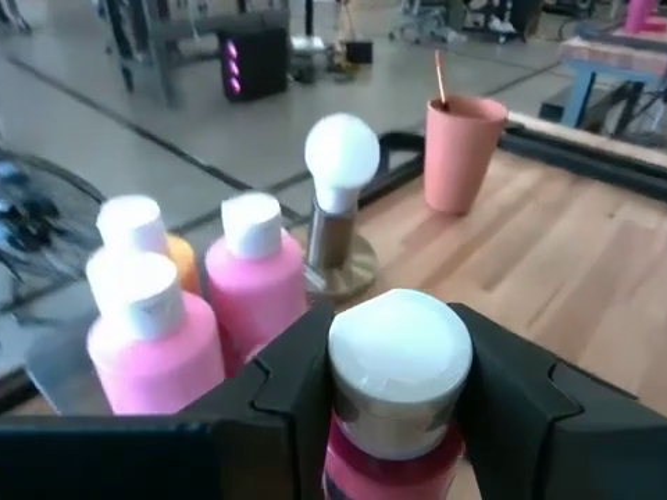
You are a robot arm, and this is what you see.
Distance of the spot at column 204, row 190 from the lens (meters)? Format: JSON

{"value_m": 2.34}

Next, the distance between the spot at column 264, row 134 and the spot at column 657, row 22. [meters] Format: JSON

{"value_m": 2.18}

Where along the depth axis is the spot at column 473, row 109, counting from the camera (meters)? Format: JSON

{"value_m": 0.51}

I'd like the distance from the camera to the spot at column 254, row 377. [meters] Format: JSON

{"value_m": 0.07}

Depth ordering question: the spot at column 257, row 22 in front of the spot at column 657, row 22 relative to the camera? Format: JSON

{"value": false}

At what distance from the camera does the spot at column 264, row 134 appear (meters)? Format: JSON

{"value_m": 3.02}

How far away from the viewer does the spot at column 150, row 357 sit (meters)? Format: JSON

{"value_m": 0.17}

